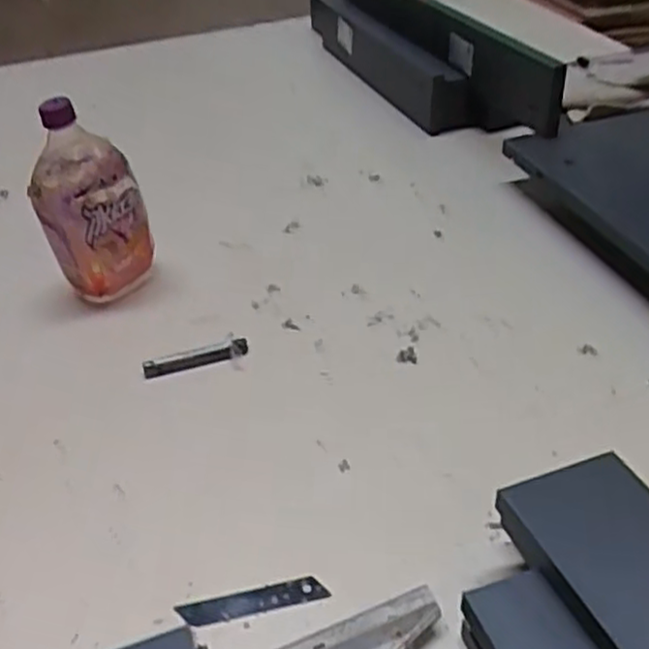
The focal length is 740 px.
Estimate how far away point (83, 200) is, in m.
0.68
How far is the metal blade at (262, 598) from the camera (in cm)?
46.9
